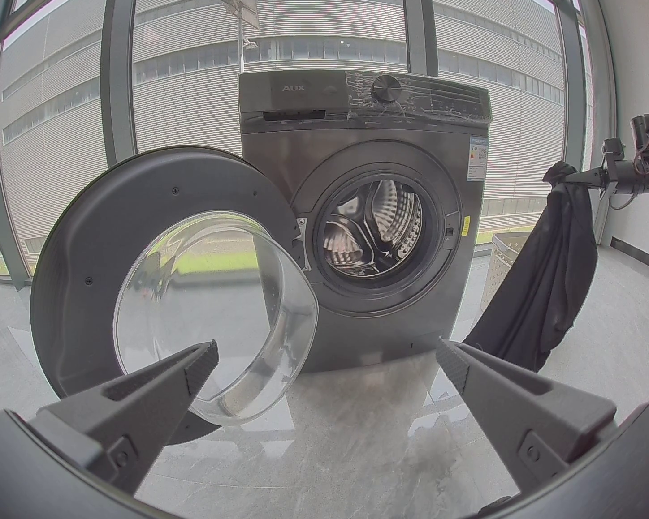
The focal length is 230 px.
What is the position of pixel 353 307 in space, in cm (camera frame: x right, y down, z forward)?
(7.7, 12.9, 62.1)

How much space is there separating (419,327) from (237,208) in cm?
63.7

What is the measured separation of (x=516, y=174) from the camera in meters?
1.229

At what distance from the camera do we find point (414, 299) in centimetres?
63.9

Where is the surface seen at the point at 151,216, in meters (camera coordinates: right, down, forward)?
(-0.181, -0.040, 0.207)

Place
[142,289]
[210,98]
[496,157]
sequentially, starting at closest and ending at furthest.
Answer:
[142,289] → [210,98] → [496,157]

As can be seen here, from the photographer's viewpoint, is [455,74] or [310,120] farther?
[455,74]

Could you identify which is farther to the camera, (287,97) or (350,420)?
(350,420)

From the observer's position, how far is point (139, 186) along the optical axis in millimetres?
185

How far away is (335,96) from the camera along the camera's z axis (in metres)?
0.378

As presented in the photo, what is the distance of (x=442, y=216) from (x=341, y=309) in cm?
35.6

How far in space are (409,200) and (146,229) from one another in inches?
20.62

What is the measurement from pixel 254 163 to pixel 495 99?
1.482 metres

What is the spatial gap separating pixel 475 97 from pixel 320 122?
0.382 meters

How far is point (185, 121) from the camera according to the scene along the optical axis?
0.855 metres

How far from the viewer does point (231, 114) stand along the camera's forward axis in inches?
34.63

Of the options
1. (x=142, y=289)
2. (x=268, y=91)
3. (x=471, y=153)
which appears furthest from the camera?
(x=471, y=153)

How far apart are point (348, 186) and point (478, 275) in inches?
44.14

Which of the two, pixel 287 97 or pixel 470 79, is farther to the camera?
pixel 470 79

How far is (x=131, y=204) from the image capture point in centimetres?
18.4

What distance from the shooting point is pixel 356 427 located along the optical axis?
1.888ft

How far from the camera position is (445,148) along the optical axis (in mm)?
456

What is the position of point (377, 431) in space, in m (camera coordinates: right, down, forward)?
(0.143, 0.474, 0.561)
